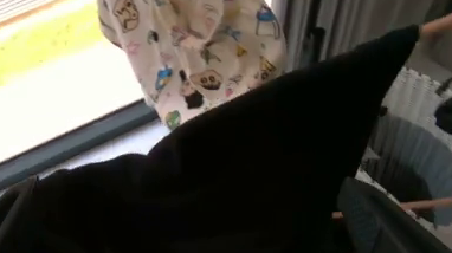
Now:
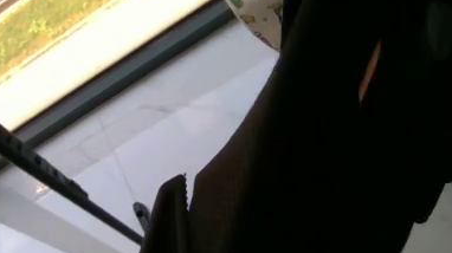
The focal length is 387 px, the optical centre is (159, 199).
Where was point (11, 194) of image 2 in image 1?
out of view
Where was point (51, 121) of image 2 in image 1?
out of view
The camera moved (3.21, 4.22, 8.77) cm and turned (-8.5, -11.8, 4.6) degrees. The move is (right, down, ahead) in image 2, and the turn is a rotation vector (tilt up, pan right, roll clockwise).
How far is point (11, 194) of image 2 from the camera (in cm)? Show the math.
Match in image 1: out of view, so can't triangulate
Depth by eye ≈ 114.5 cm
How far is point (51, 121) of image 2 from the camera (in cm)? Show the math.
Match in image 1: out of view, so can't triangulate
Depth by eye ≈ 116.4 cm
